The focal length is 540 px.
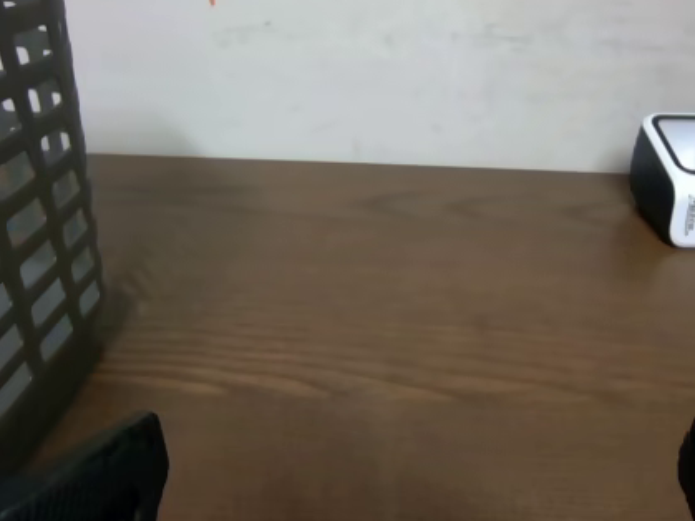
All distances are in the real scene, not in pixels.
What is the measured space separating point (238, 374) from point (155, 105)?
392 millimetres

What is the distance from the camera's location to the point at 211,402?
1.076 ft

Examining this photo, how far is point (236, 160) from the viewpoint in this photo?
0.635 meters

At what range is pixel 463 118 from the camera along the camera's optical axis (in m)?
0.580

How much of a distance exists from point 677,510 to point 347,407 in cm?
18.1

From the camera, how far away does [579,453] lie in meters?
0.280

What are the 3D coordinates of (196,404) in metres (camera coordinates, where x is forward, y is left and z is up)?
(0.328, 0.086, -0.083)

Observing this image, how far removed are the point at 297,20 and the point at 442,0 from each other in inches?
5.76

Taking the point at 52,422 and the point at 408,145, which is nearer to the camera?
the point at 52,422

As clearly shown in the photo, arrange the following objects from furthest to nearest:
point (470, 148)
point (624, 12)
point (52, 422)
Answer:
point (470, 148)
point (624, 12)
point (52, 422)

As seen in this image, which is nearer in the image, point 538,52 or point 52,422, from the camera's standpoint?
point 52,422

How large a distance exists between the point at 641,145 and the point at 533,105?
12.6cm

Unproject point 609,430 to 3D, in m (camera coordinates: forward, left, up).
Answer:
(0.291, -0.149, -0.097)

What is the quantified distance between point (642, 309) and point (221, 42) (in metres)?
0.478

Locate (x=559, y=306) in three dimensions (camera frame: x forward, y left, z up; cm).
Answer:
(38.7, -15.9, -3.4)

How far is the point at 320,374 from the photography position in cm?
34.3

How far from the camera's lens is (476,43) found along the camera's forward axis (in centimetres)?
53.5

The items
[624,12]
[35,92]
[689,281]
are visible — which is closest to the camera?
[35,92]

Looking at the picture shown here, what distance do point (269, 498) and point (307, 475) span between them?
21 mm

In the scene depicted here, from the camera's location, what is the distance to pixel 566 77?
1.774 feet

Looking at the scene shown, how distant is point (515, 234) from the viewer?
18.77 inches

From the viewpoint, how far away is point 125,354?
367 millimetres

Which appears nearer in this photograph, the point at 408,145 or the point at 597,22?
the point at 597,22
